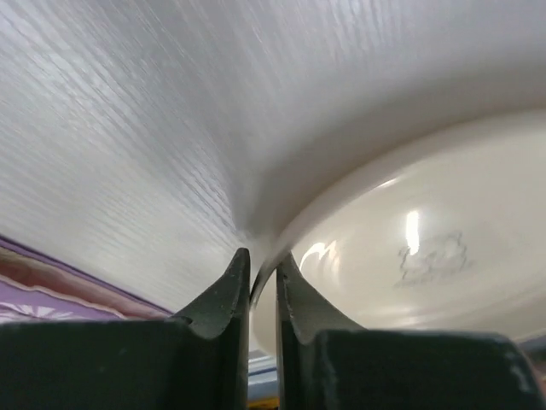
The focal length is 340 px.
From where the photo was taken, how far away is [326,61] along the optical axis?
8.5cm

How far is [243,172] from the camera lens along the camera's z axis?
0.379 feet

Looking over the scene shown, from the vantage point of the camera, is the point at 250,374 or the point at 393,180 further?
the point at 250,374

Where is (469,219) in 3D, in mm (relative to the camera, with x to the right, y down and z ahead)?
(82, 5, 138)

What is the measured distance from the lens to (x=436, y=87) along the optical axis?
96 mm

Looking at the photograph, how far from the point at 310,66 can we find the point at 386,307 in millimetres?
160

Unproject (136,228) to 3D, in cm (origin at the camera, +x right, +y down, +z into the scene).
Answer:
(-5.5, 0.8, 13.4)

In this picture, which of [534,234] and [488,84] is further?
[534,234]

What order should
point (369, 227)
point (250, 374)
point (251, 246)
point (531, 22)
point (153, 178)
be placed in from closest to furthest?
1. point (531, 22)
2. point (153, 178)
3. point (369, 227)
4. point (251, 246)
5. point (250, 374)

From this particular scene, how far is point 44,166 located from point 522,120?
5.89 inches

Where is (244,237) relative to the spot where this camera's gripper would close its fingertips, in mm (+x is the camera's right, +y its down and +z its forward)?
(-9, -7, 0)

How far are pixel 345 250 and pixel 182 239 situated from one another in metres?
0.071

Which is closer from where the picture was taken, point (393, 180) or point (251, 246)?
point (393, 180)

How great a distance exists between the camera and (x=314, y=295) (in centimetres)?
9.3

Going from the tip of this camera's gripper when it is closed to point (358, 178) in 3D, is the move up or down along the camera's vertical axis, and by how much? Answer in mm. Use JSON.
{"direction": "up", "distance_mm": 30}

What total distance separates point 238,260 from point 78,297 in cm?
10.2

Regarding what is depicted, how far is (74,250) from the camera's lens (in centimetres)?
14.0

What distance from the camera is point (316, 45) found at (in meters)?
0.081

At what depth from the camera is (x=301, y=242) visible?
139mm

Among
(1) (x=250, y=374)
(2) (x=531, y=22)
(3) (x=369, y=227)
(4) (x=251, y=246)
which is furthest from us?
(1) (x=250, y=374)

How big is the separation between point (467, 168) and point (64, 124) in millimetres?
126

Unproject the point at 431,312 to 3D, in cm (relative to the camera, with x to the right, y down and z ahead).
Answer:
(10.0, 6.6, 20.9)

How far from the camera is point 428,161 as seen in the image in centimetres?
11.0

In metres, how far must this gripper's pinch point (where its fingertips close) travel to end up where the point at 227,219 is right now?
0.025

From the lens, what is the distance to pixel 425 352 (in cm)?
3.2

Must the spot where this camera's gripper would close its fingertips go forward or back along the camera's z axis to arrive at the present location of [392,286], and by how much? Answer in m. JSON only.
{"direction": "forward", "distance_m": 0.031}

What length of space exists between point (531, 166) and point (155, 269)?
0.161 metres
